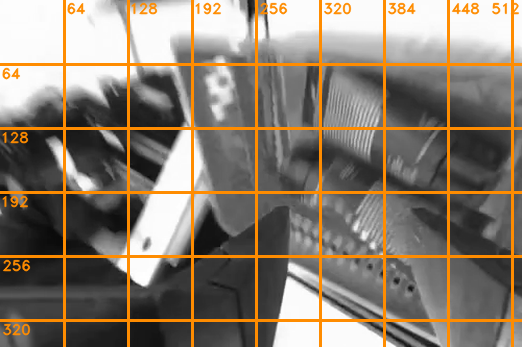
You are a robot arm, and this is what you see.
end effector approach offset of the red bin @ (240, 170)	66 millimeters
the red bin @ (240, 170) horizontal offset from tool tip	Left: 47 millimeters
